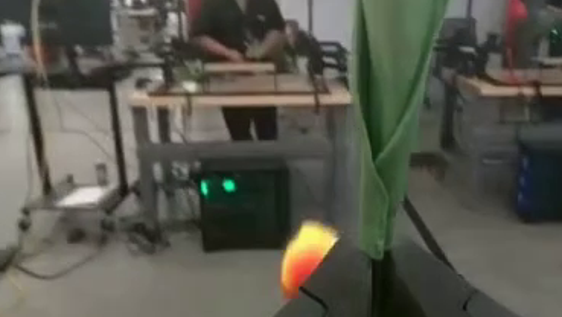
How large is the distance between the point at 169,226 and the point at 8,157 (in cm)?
211.0

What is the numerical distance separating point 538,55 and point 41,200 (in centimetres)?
331.2

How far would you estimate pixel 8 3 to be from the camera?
2.79 meters

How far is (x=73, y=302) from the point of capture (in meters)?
2.38

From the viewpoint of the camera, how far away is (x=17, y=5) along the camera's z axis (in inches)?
109.58

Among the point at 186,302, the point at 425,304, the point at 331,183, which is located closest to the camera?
the point at 425,304

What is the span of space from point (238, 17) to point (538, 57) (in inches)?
77.13

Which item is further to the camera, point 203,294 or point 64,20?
point 64,20

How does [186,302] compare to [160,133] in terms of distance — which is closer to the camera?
[186,302]

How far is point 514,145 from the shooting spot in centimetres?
315.4

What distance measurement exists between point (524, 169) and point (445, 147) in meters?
0.84

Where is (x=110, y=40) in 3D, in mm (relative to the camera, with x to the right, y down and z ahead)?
(-953, -664, 2868)

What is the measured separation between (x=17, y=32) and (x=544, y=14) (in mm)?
3139

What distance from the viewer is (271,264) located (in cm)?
265.7

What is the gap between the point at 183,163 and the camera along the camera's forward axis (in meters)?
2.90

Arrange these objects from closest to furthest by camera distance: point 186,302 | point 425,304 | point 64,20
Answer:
point 425,304 < point 186,302 < point 64,20

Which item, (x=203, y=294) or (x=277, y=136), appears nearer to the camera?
(x=203, y=294)

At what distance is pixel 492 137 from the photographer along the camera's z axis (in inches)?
125.86

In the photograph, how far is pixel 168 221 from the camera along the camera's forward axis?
307.5cm

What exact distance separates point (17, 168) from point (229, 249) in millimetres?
2233

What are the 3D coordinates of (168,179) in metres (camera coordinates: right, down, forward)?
(-0.679, 0.126, 3.080)

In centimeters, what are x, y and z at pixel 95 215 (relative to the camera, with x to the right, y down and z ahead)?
(-113.3, 35.1, 313.4)

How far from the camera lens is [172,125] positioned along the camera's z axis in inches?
118.99
